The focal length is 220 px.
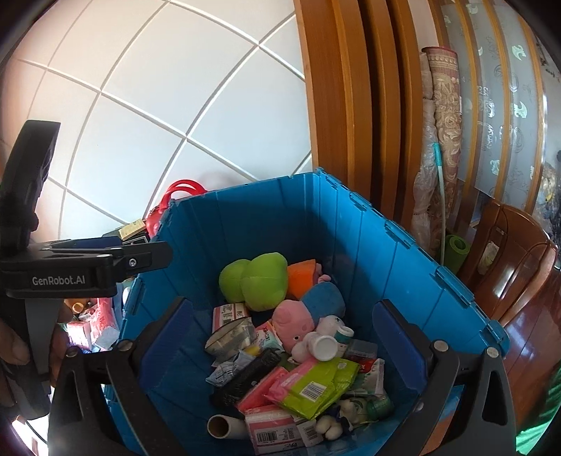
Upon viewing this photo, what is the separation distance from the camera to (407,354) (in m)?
0.070

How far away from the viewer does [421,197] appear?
87.3cm

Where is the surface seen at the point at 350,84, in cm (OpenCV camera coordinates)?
(22.6, -47.2, 57.1)

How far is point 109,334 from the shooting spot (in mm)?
388

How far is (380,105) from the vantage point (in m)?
0.643

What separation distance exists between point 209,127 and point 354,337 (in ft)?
2.519

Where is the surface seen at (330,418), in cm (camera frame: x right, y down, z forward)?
(7.3, 27.3, 21.7)

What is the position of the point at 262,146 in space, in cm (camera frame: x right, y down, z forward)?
(-6.7, -29.9, 76.0)

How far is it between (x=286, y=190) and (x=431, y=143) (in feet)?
2.469

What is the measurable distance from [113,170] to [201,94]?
433mm

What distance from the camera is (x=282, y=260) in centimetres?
49.4

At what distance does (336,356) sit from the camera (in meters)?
0.328

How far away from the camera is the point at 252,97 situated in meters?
0.660

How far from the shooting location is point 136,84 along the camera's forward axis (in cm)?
50.9

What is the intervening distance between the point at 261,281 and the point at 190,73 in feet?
2.306

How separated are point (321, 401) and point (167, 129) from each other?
0.846 meters

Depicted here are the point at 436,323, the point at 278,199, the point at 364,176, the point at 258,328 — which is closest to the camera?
the point at 436,323

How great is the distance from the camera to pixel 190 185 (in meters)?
0.708

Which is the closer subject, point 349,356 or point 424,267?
point 424,267

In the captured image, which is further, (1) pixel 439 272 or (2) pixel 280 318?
(2) pixel 280 318

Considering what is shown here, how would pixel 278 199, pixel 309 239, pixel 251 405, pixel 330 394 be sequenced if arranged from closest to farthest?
pixel 330 394
pixel 251 405
pixel 278 199
pixel 309 239

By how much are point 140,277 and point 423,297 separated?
1.291 feet
